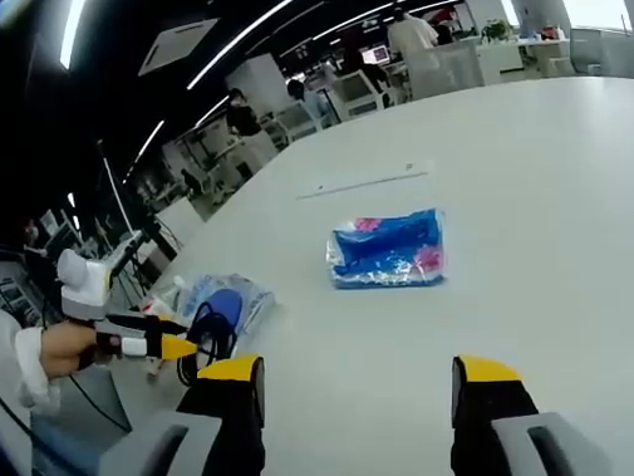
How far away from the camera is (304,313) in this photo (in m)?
0.296

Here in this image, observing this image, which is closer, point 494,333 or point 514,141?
point 494,333

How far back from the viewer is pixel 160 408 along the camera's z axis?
27.8 cm

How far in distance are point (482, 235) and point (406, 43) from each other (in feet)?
8.657

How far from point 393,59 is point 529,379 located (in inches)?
139.72

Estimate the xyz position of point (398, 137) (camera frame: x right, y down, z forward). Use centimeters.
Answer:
(19.4, -24.8, 59.4)

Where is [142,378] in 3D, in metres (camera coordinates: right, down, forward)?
(-0.331, 0.251, 0.358)

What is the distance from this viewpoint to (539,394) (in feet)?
0.346

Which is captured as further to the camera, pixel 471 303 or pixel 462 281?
pixel 462 281

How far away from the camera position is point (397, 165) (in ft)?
1.551

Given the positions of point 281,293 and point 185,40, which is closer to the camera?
point 281,293

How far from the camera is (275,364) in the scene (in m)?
0.256

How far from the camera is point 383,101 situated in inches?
95.31

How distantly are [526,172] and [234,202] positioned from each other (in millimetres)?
836

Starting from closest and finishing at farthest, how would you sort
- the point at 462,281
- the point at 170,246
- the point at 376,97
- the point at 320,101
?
the point at 462,281 → the point at 170,246 → the point at 376,97 → the point at 320,101

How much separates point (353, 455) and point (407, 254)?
0.202 metres

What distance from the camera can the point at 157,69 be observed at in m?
2.900

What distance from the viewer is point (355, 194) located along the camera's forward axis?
1.510 feet

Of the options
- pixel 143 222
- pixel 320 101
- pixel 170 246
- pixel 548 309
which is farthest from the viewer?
pixel 320 101

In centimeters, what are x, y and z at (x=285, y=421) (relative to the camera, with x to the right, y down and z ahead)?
(-3.4, 16.3, 19.6)

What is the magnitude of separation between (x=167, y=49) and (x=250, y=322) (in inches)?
143.19

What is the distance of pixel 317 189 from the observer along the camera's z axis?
57.2 centimetres

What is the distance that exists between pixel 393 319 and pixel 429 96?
147.1cm
